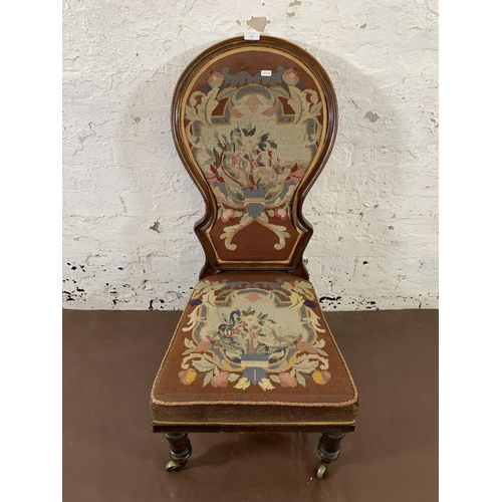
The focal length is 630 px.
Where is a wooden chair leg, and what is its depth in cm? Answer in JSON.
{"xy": [328, 451], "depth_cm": 164.8}
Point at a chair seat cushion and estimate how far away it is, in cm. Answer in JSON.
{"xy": [253, 357], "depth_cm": 154.9}
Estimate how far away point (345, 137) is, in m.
1.964
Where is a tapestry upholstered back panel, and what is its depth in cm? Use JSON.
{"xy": [255, 148], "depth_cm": 174.8}
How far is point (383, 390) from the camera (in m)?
1.976
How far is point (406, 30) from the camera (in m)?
1.830
